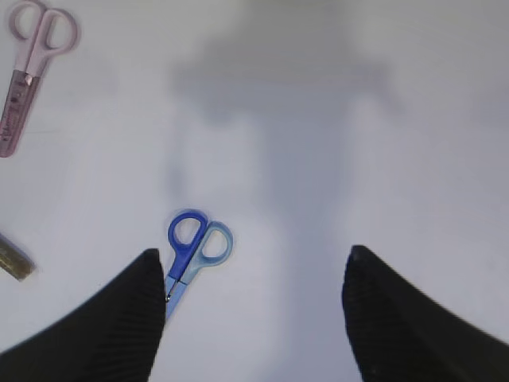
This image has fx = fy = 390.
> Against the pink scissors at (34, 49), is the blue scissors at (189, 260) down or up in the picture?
down
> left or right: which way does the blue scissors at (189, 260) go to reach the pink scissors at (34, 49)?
left
